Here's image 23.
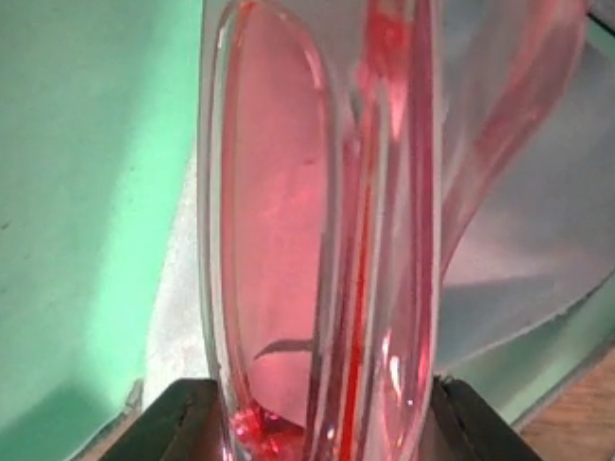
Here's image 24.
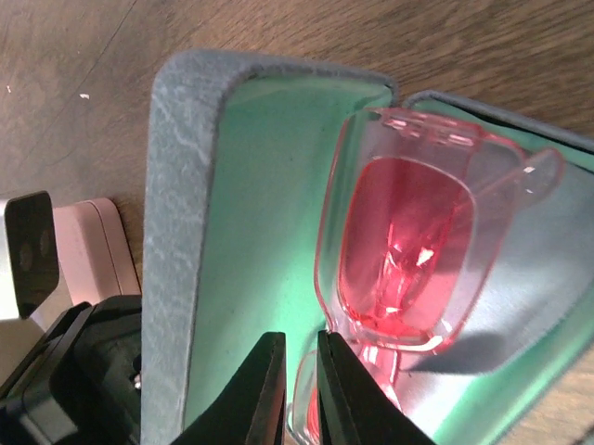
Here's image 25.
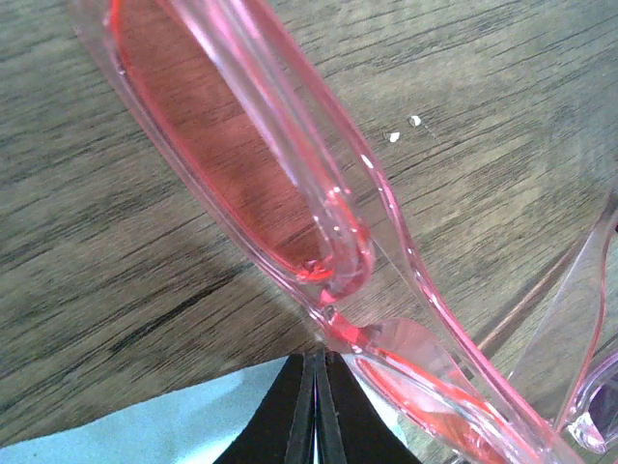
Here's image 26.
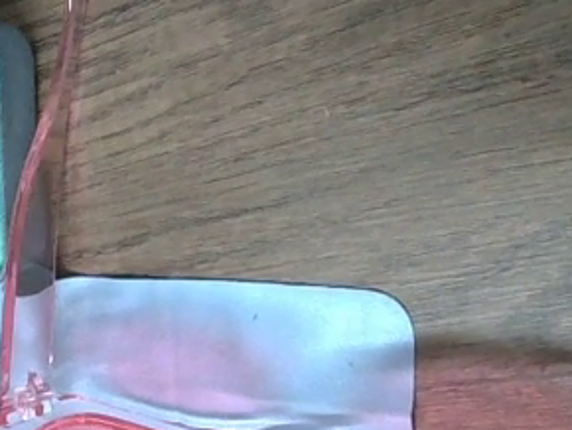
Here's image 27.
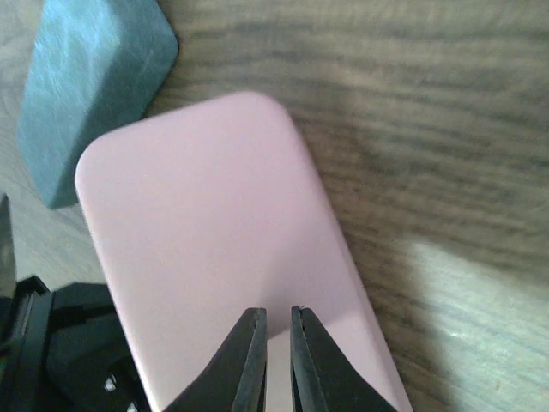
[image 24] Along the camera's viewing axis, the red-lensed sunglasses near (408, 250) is 106mm out.
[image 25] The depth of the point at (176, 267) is 81mm.
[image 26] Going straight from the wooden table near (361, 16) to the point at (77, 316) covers 110mm.
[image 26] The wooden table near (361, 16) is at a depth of 166mm.
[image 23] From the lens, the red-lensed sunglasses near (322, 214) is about 94mm away.
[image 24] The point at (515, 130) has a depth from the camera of 95mm.
